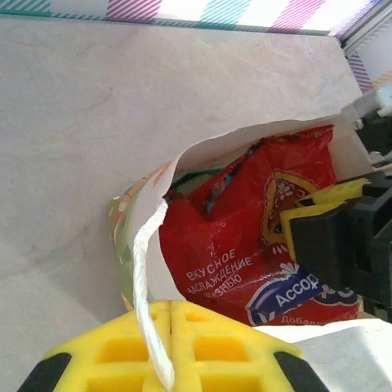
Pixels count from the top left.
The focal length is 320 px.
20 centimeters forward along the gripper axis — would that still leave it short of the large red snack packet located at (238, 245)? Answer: no
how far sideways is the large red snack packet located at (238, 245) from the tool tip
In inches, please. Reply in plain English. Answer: The lateral move that lines the hand up with the large red snack packet located at (238, 245) is 2.0 inches right.
